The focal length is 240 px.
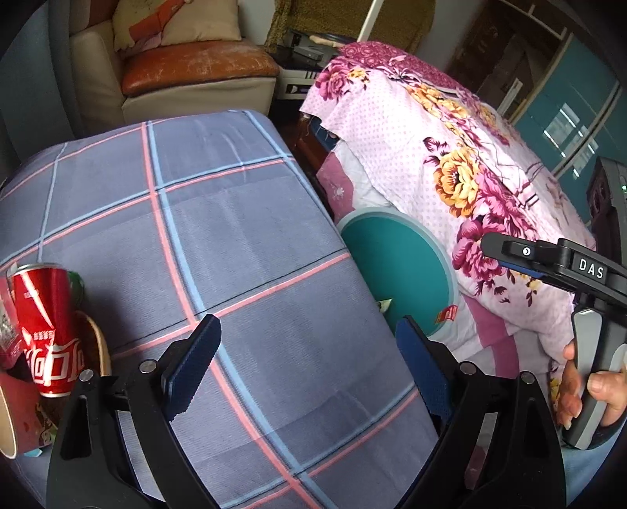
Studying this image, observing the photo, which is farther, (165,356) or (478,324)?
(478,324)

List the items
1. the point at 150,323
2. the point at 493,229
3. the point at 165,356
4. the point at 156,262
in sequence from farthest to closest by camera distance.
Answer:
the point at 493,229
the point at 156,262
the point at 150,323
the point at 165,356

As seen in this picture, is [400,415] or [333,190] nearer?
[400,415]

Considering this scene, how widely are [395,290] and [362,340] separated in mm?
316

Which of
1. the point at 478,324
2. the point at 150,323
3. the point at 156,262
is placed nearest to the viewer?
the point at 150,323

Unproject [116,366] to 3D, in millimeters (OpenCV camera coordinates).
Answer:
(-158, 93, 137)

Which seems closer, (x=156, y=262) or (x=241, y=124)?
(x=156, y=262)

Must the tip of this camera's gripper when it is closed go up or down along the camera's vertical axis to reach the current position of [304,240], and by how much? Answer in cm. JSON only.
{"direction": "up", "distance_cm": 5.0}

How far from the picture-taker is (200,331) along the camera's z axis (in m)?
0.091

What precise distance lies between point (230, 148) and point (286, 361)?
265 mm

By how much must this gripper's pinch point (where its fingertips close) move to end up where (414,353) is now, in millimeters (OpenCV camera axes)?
(46, 7, -43)

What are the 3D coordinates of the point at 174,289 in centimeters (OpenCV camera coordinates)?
(-11.5, 3.0, 18.7)

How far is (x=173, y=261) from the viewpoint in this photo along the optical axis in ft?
0.649

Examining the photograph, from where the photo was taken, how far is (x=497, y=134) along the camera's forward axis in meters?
0.649

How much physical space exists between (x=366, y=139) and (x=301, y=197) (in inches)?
12.58

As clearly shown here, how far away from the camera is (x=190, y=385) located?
74mm

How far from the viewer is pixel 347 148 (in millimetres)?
562

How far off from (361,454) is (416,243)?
1.194ft

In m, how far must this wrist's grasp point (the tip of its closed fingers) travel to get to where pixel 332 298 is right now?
0.096

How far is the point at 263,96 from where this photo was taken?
0.853 meters

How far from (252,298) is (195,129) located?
266 millimetres

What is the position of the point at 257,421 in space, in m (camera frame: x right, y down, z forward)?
(-0.038, 0.129, 0.152)

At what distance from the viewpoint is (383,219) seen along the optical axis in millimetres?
405

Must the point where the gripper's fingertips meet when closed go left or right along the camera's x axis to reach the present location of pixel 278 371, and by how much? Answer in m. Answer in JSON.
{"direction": "left", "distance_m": 0.022}

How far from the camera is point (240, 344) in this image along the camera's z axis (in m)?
0.181

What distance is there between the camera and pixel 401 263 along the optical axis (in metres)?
0.462

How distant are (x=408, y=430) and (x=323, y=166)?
667 millimetres
